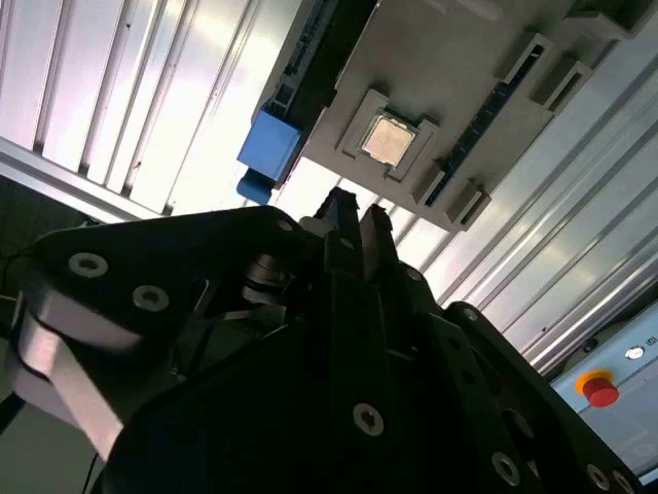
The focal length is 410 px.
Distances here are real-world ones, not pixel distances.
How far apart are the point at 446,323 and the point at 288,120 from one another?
11.9 cm

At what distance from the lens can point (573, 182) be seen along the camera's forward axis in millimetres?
353

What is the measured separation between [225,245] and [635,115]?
369mm

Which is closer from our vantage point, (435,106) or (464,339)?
(464,339)

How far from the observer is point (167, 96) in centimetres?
32.9

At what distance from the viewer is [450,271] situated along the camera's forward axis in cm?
40.3

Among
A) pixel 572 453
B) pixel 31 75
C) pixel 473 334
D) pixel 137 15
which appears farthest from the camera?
pixel 31 75

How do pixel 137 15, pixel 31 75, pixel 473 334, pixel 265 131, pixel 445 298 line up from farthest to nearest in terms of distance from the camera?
pixel 445 298, pixel 31 75, pixel 137 15, pixel 265 131, pixel 473 334

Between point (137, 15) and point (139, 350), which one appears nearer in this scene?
point (139, 350)

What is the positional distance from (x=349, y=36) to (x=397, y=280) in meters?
0.10

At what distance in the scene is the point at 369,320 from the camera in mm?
88

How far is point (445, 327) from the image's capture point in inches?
3.87

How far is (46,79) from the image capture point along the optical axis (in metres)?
0.33

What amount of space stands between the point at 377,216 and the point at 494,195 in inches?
9.73

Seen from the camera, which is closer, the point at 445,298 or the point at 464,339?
the point at 464,339

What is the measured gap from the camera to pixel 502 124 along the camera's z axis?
1.060 ft

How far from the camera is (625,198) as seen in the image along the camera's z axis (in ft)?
1.17

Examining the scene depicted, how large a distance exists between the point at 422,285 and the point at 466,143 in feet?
0.75

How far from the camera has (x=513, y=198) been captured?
1.188 feet

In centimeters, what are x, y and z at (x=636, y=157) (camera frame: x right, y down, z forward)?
(26.1, -7.3, 34.0)

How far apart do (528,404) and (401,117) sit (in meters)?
0.26

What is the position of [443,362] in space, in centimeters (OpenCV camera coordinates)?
(2.5, 2.5, 8.6)

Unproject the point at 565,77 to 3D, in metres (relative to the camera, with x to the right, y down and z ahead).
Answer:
(0.168, -0.118, 0.284)
